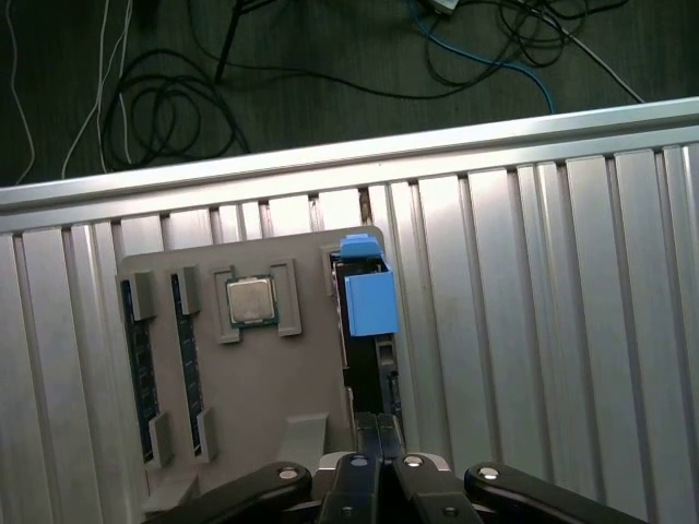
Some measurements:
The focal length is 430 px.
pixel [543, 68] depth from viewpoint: 46 inches.
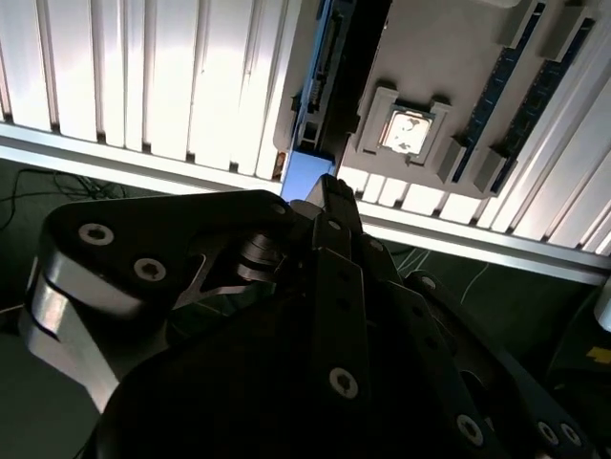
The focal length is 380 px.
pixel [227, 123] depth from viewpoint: 13 inches.
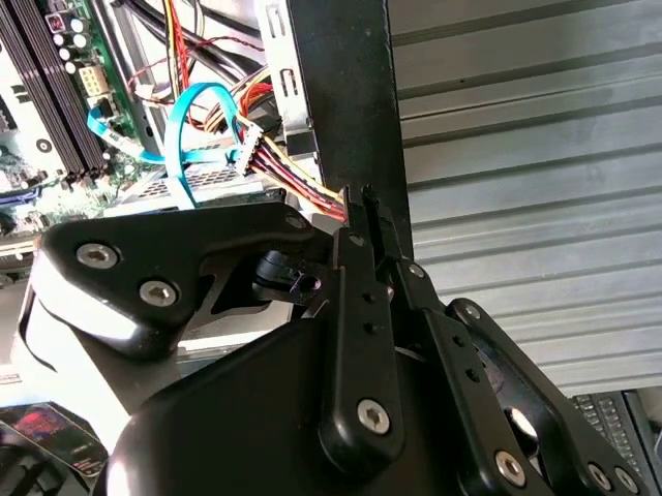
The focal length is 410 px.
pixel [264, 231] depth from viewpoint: 4 inches.
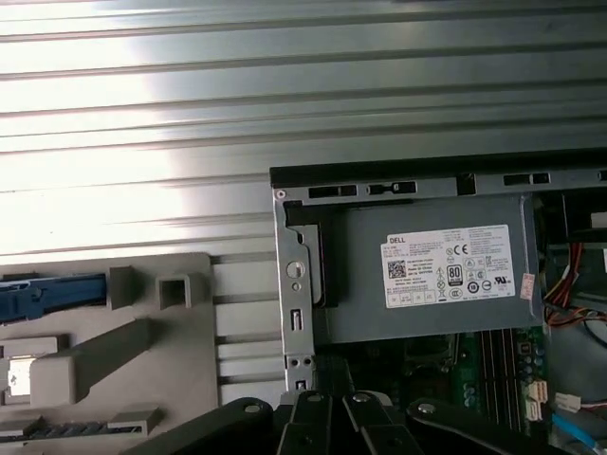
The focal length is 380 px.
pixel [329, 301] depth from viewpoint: 8 inches.
